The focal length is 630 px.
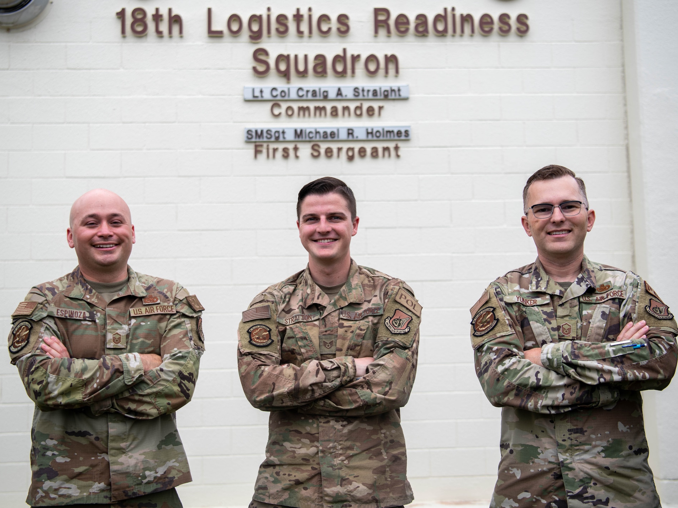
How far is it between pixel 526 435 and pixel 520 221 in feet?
8.45

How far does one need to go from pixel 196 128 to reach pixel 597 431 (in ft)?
10.9

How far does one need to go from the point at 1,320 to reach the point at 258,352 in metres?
2.65

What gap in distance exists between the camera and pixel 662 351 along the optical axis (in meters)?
2.34

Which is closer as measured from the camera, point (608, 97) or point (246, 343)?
point (246, 343)

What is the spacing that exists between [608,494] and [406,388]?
806mm

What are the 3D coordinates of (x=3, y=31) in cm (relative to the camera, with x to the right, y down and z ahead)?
(-238, -158, 447)

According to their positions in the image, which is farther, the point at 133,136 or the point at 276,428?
the point at 133,136

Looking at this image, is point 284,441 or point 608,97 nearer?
point 284,441

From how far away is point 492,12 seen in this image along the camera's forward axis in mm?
4689

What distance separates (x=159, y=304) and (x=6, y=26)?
115 inches

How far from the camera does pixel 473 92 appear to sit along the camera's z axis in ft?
15.3

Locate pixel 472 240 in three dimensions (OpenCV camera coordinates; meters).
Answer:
(0.96, -0.10, 4.59)

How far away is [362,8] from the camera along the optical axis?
464 centimetres

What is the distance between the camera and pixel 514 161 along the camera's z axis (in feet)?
15.2

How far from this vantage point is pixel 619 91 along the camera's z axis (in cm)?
470

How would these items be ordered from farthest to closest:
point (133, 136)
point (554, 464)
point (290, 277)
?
point (133, 136)
point (290, 277)
point (554, 464)

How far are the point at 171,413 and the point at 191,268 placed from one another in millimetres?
1911

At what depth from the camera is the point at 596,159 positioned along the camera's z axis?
466 cm

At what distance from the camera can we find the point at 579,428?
7.67 ft

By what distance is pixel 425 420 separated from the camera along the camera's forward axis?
4.48 metres

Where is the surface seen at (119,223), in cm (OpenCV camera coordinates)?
(-96, -13, 274)

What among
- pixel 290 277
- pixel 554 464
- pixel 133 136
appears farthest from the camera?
pixel 133 136
